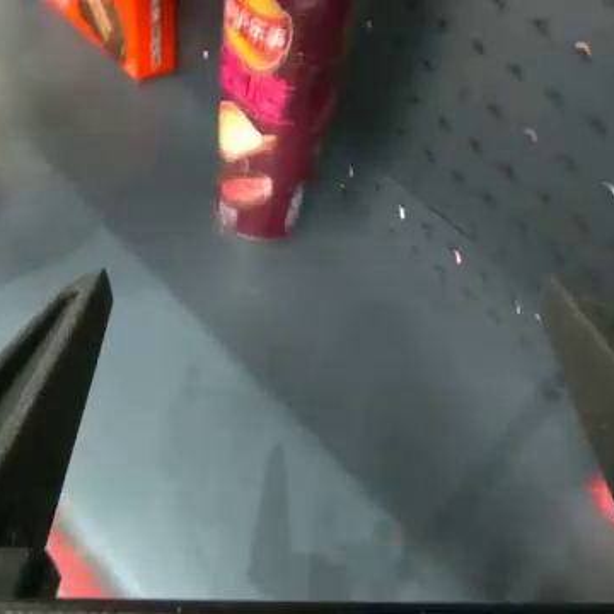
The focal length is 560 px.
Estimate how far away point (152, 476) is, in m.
0.314
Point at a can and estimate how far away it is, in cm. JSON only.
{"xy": [282, 50], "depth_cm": 28.8}
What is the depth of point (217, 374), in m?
0.355
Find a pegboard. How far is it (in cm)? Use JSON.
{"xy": [604, 130], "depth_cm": 28.6}
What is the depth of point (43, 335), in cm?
9.9
